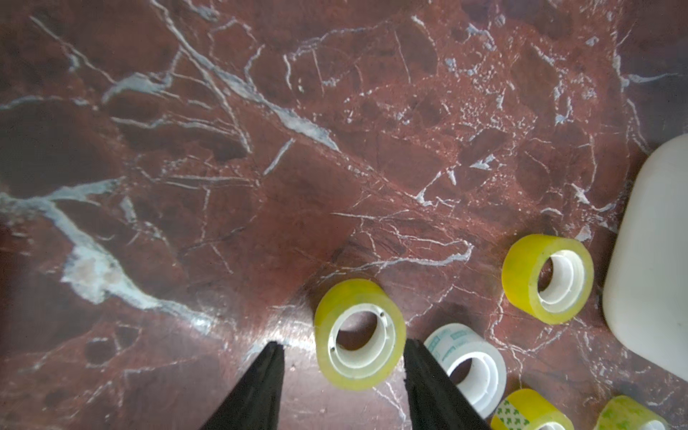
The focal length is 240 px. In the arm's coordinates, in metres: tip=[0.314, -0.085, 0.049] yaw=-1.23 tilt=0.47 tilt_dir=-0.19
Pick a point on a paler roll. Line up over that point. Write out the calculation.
Paler roll: pixel (458, 335)
Going straight down, the gripper lands at: (333, 324)
Error right in the image ≈ 0.076 m
Error up in the image ≈ -0.019 m
Image right, in the arm's axes = (cos(yaw), sin(yaw)) = (cos(-1.23), sin(-1.23)) = (0.334, -0.942)
Image up, in the arm's axes = (-sin(yaw), cos(yaw)) = (0.942, 0.334)
Move = error right * image right + error up * image up = 0.076 * (0.334, -0.942) + (-0.019) * (0.942, 0.334) = (0.007, -0.078) m
New position = tip + move = (0.314, -0.085) + (0.007, -0.078) = (0.321, -0.163) m
Length of the move = sqrt(0.007^2 + (-0.078)^2) = 0.078 m
Lined up to begin with (within 0.02 m)? 0.078 >= 0.02, so no
